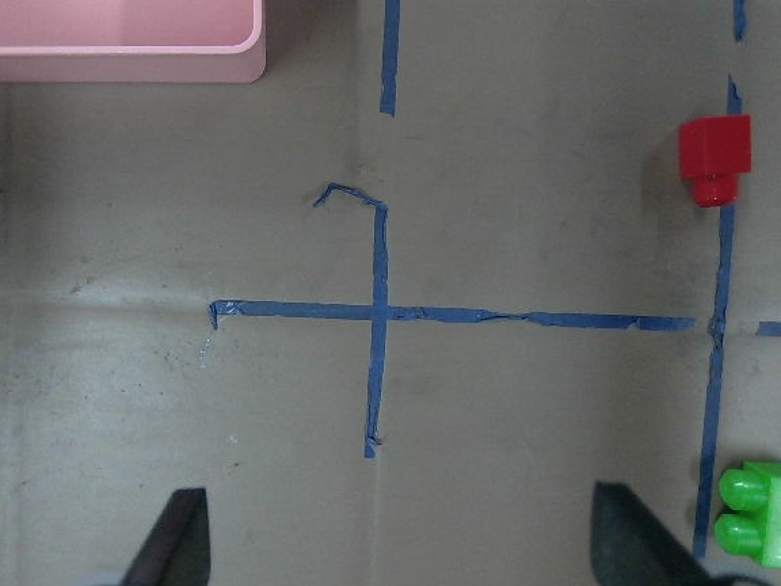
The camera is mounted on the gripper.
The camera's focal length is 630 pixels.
Up or down in the image: which way must the red block located at (713,143) move to reach the green block located at (746,531)?
Down.
Would the fingers be to the right of the green block located at (746,531) in this picture? Write 1 for yes and 0 for no.
0
Horizontally, is the red block located at (713,143) on the left of the gripper? Write 1 for yes and 0 for no.
0
